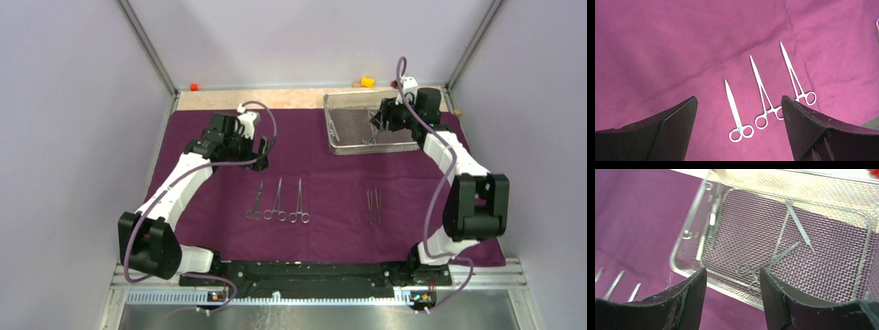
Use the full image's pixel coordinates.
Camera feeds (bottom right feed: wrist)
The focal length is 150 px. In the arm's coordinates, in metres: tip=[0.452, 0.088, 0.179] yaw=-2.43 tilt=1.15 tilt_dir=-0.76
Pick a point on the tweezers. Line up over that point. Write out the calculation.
Tweezers: pixel (800, 227)
Going straight down, the gripper lands at: (751, 280)
Error right in the picture ≈ 0.105 m
Error up in the picture ≈ 0.105 m
Picture right, in the arm's axes = (cos(yaw), sin(yaw)) = (cos(-2.43), sin(-2.43)) = (-0.757, -0.653)
Picture up, in the arm's axes = (-sin(yaw), cos(yaw)) = (0.653, -0.757)
Move = error right × picture right + error up × picture up = 0.105 × (-0.757, -0.653) + 0.105 × (0.653, -0.757) = (-0.011, -0.148) m
Target = tip + move = (0.452, 0.088) + (-0.011, -0.148) = (0.441, -0.060) m
Length of the move = √((-0.011)² + (-0.148)²) = 0.148 m
Lined up before the move (within 0.02 m)? 0.148 ≥ 0.02, so no
